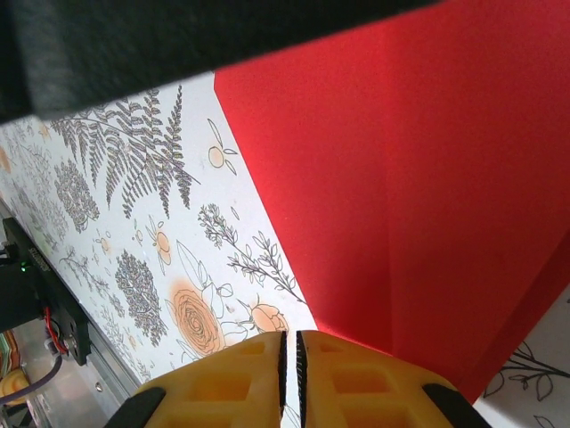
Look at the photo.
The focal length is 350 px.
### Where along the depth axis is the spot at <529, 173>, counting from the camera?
About 6.5 centimeters.

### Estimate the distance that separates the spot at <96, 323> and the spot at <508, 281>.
About 31.5 centimeters.

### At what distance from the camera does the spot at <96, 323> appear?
About 29.4 centimeters.

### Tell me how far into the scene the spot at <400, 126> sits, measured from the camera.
About 7.8 centimeters.

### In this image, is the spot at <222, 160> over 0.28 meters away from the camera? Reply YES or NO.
NO.

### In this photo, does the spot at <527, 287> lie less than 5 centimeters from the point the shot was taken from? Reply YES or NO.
NO.

